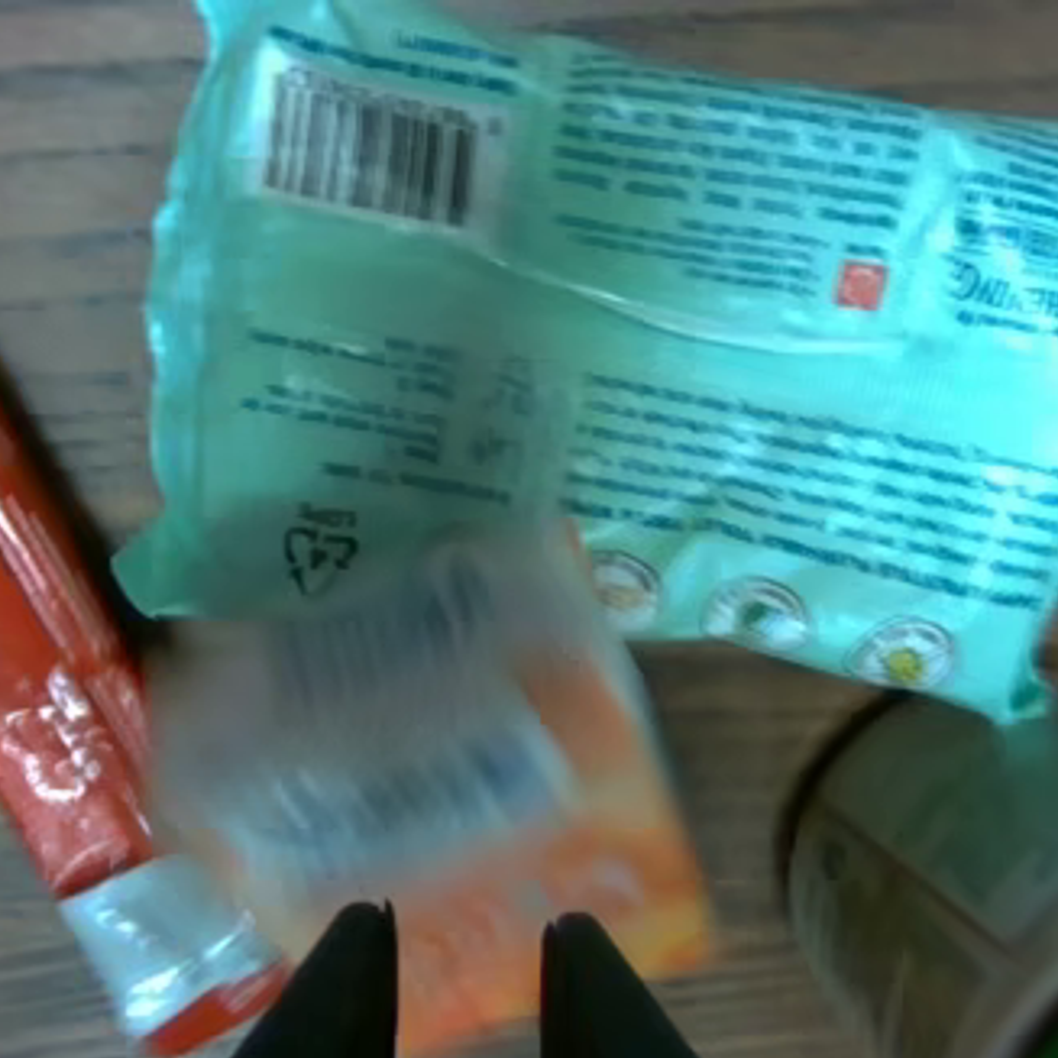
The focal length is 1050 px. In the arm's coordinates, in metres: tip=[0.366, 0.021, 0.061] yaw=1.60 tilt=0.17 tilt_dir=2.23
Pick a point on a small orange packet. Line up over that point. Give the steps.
Small orange packet: pixel (441, 651)
Spot straight below the gripper: (453, 841)
Gap right in the picture ≈ 0.000 m
Gap up in the picture ≈ 0.017 m
Picture right, in the arm's axes = (cos(yaw), sin(yaw)) = (cos(1.60), sin(1.60)) = (-0.029, 1.000)
Picture up, in the arm's axes = (-sin(yaw), cos(yaw)) = (-1.000, -0.029)
Move = gap right × picture right + gap up × picture up = 0.000 × (-0.029, 1.000) + 0.017 × (-1.000, -0.029) = (-0.017, 0.000) m
New position = tip + move = (0.366, 0.021) + (-0.017, 0.000) = (0.349, 0.021) m
Distance to move = √((-0.017)² + 0.000²) = 0.017 m
Already lined up (within 0.02 m)? 0.017 < 0.02, so yes
